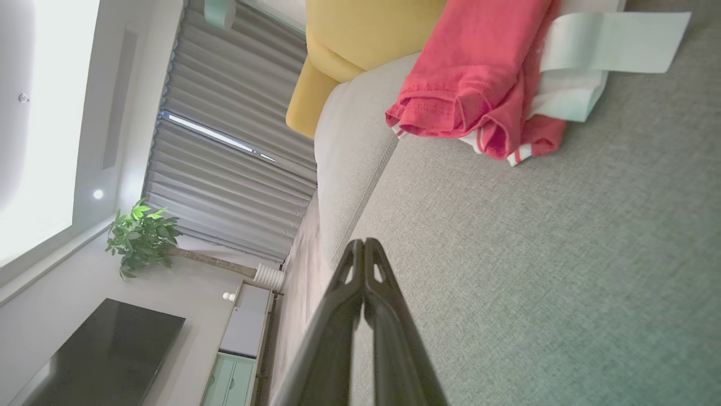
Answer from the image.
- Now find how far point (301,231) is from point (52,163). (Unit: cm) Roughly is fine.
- Somewhere around 242 cm.
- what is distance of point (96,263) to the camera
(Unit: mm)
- Point (96,263) sits about 2801 mm away.
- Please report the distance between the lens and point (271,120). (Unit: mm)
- Around 3398 mm.
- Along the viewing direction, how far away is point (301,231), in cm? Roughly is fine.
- Estimated at 367 cm.
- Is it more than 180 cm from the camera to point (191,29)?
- yes
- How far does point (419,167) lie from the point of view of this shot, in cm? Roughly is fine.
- Close to 29 cm.
